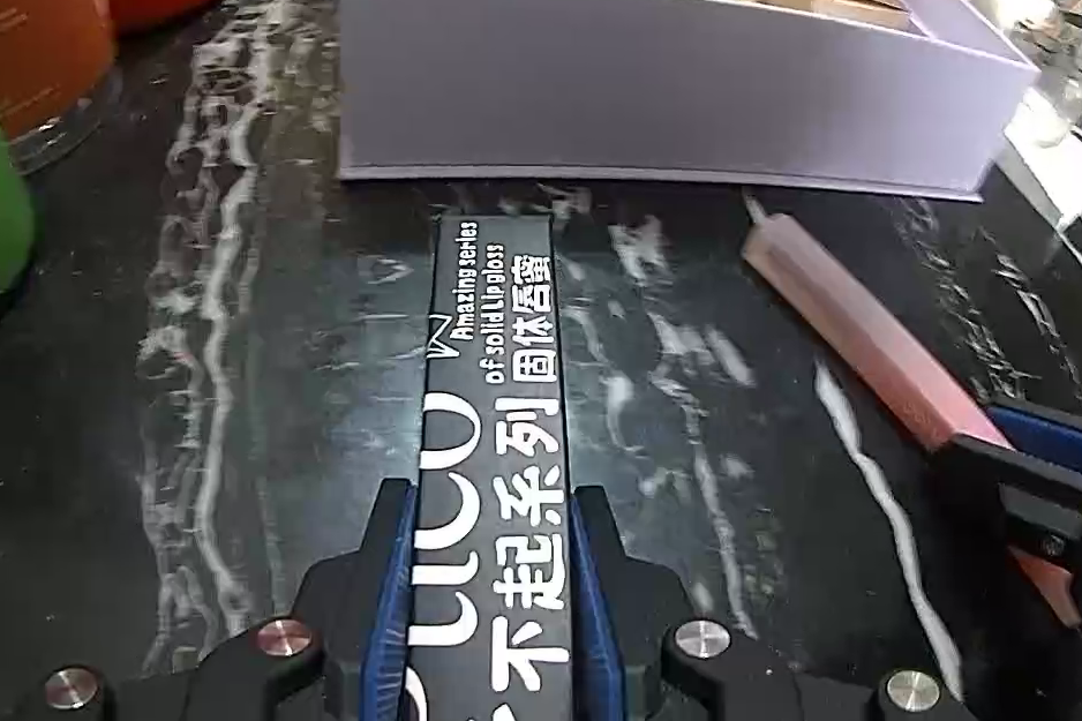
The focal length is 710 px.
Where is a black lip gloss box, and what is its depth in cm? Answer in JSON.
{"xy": [490, 562], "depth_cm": 10.4}
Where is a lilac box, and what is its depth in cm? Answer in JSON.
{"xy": [459, 79], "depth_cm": 16.8}
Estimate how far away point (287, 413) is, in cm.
14.2
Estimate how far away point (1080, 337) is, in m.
0.17
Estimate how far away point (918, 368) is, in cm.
14.4
